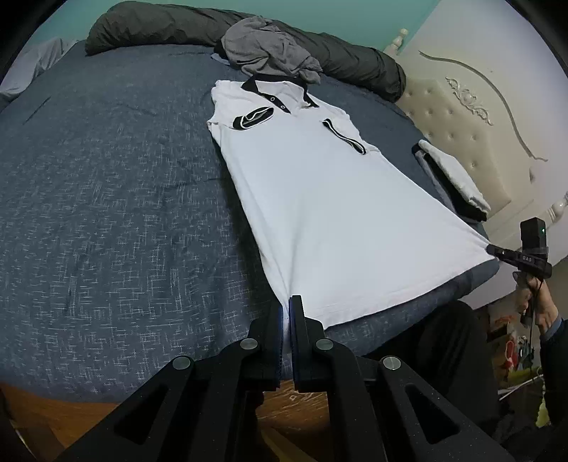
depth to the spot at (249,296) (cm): 25.7
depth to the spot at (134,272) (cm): 21.3
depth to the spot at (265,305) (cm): 25.7
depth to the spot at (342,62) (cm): 84.4
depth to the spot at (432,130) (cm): 87.7
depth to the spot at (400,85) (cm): 91.9
